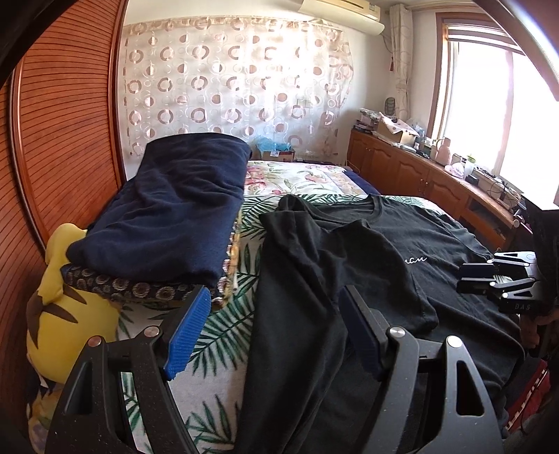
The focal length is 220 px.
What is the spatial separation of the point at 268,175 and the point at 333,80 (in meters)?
1.377

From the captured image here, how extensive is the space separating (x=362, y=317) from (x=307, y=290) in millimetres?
130

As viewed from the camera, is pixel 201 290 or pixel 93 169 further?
pixel 93 169

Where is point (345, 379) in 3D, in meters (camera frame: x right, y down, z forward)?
(0.058, 0.118, 0.143)

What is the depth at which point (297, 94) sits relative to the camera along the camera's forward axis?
5.554 ft

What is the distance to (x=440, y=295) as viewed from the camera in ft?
0.695

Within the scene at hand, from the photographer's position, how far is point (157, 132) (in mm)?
1588

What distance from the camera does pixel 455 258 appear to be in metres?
0.275

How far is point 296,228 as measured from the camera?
28.1 cm

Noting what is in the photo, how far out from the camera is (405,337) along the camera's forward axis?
66 mm

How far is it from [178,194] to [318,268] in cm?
17.8

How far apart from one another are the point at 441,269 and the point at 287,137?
1.951m

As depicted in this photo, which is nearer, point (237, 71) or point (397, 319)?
point (397, 319)

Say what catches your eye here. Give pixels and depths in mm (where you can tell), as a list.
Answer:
- folded navy blanket (174, 205): 206 mm
- palm-leaf print sheet (223, 335): 176 mm
- slatted reddish wooden wardrobe (66, 140)
- yellow plush toy (66, 314)

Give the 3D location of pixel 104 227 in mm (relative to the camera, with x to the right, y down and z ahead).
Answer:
(-185, -9, 183)

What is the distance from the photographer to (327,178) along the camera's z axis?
1279mm

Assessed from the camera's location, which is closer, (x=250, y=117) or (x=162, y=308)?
(x=162, y=308)

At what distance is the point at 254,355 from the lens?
0.157 m
